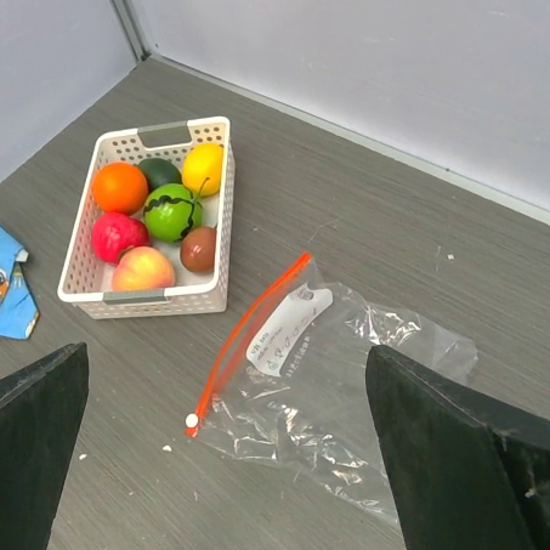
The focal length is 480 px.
Which way would a fan aimed from the orange fruit located at (119,185) at the lemon push the air, right or left as seen by the camera?
Answer: right
Is a left pan the correct fix for the green fruit located at (173,209) being off-centre?
Answer: yes
If a pointer moved straight across the picture from left to right, would it pass the lemon before the orange fruit located at (119,185)?
Answer: no
